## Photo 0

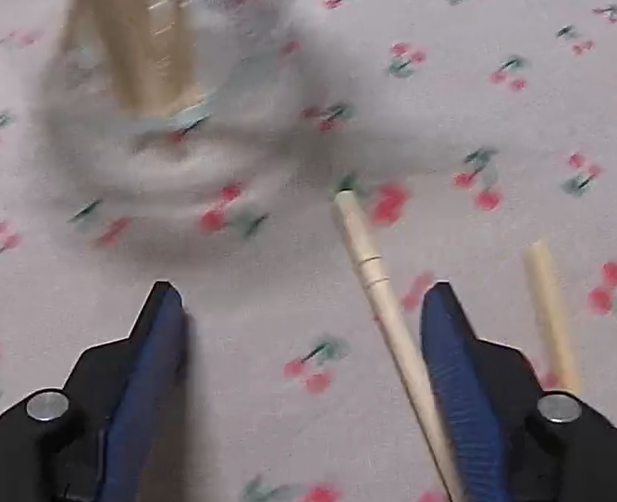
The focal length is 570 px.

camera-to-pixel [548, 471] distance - 74 mm
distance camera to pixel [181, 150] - 151 mm
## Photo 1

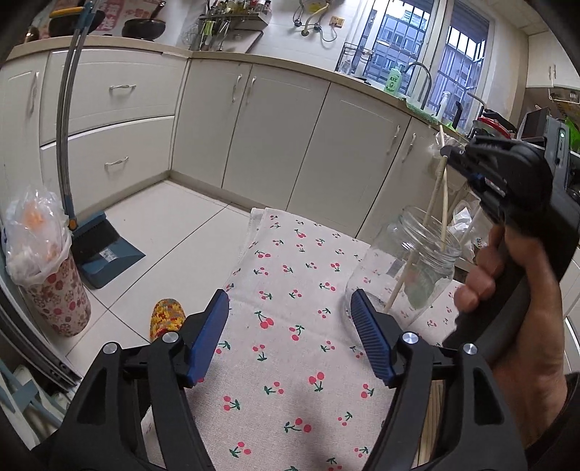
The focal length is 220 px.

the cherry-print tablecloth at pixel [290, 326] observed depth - 186 mm
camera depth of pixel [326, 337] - 187 mm
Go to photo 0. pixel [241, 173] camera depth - 148 mm
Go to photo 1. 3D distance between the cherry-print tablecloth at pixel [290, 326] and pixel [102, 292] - 697 mm
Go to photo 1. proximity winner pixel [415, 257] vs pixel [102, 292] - pixel [415, 257]
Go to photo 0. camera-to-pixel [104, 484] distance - 72 mm
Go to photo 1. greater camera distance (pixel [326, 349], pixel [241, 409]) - pixel [326, 349]
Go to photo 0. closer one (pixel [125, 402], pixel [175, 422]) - pixel [125, 402]
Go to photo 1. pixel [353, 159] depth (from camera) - 899 mm
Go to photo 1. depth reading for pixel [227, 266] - 826 mm
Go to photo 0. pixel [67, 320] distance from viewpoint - 131 mm
